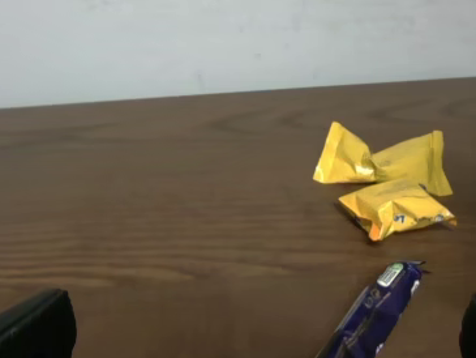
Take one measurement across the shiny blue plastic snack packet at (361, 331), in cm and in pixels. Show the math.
True span ≈ 2.7 cm
Edge pixels: (343, 319), (382, 345)
Span in pixels = √((382 − 343)² + (345 − 319)²) = 47 px
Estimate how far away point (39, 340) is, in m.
0.083
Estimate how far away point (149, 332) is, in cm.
27.8
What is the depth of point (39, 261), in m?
0.337
